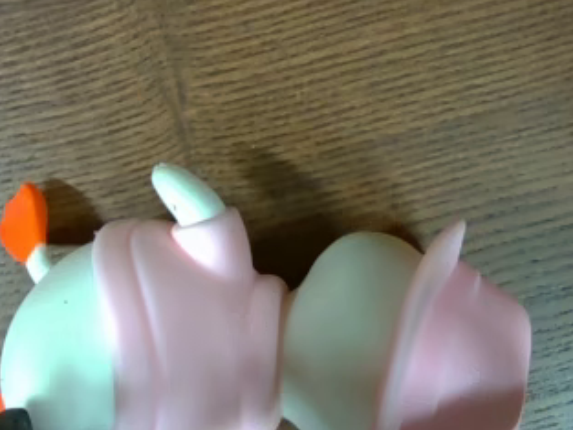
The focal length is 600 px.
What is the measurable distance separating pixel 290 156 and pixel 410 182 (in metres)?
0.032

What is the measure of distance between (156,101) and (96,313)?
59 millimetres

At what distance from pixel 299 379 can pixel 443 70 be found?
86mm

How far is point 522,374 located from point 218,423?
0.060 metres

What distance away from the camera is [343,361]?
0.110 m

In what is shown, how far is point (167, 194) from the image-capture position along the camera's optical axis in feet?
0.405

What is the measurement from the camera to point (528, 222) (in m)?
0.154

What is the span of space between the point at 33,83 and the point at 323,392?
98 mm

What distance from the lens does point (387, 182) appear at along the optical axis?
0.152 meters

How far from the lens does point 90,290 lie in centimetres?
11.2

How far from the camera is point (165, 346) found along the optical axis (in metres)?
0.111

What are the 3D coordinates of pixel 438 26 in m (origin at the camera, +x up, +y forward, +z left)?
(0.048, 0.148, -0.039)

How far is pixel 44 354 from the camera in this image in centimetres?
11.1

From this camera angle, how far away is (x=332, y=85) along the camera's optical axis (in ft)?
0.488

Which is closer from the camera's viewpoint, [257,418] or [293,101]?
[257,418]

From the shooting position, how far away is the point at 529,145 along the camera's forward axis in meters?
0.153

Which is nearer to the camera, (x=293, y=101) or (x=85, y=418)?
(x=85, y=418)

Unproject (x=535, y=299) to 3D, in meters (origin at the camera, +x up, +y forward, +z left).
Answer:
(-0.023, 0.156, -0.068)

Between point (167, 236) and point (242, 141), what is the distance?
1.51 inches

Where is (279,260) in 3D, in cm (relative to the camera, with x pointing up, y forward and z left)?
(-1.2, 15.2, 0.1)

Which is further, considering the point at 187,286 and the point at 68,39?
the point at 68,39
